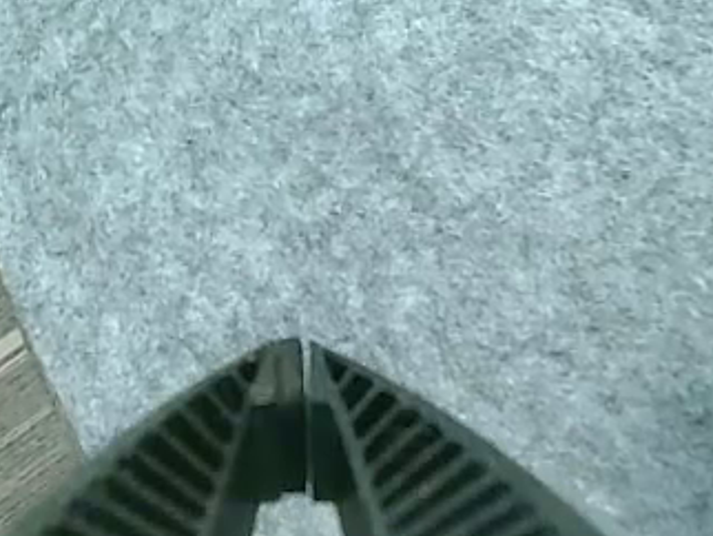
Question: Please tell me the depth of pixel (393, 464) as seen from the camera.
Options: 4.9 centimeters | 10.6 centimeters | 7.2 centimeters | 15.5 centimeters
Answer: 10.6 centimeters

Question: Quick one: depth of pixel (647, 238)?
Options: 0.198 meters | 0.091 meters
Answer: 0.198 meters

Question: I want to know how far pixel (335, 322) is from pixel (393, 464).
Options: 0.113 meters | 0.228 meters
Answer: 0.113 meters

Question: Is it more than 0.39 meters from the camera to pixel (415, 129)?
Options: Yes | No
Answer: No

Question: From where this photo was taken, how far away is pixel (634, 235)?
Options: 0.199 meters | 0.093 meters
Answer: 0.199 meters

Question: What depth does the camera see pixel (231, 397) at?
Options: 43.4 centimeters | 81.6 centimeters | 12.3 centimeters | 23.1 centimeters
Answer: 12.3 centimeters

